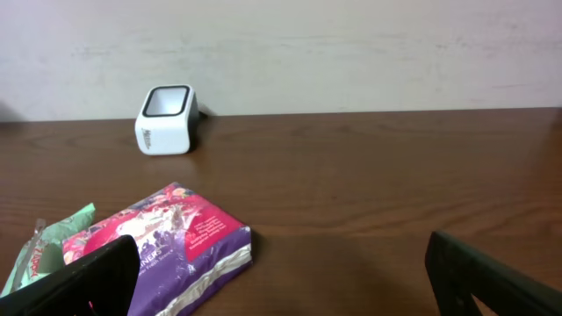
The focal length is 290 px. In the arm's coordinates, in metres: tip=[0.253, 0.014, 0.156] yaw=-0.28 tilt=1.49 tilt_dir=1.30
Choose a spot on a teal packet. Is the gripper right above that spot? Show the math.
Teal packet: at (39, 260)
Going straight down, the gripper lands: below the image
Offset right in the image ≈ -0.218 m
Offset up in the image ≈ 0.103 m
Image right, in the arm's axes = (cos(yaw), sin(yaw)) = (cos(-0.28), sin(-0.28)) = (0.961, -0.276)
Image up, in the arm's axes = (-sin(yaw), cos(yaw)) = (0.276, 0.961)
Move = offset right × image right + offset up × image up = -0.218 × (0.961, -0.276) + 0.103 × (0.276, 0.961) = (-0.181, 0.159) m
Goal = tip + move = (0.253, 0.014) + (-0.181, 0.159) = (0.072, 0.173) m
Length of the move = √((-0.181)² + 0.159²) = 0.241 m
Lined up (within 0.02 m)? 0.241 ≥ 0.02, so no
